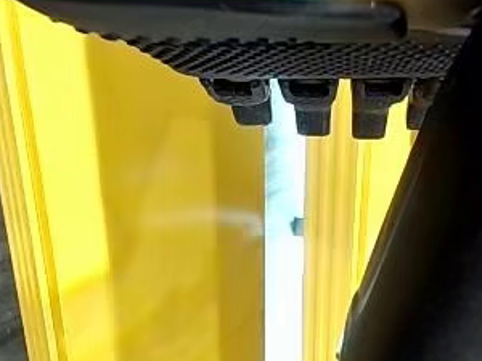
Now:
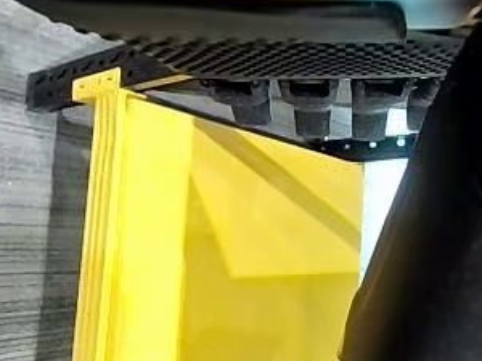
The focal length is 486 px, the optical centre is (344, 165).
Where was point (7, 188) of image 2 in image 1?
out of view
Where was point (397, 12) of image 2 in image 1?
on the gripper
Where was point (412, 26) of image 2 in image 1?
on the gripper
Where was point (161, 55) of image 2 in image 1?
on the gripper
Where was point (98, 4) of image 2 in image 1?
on the gripper
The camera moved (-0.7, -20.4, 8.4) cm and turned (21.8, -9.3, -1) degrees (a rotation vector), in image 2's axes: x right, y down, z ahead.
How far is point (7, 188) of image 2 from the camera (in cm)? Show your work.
Match in image 1: out of view, so can't triangulate
Depth by eye ~ 60.4 cm
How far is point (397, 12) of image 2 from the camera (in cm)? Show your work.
Match in image 1: it moves with the camera, so can't triangulate
Depth by eye ~ 6.1 cm
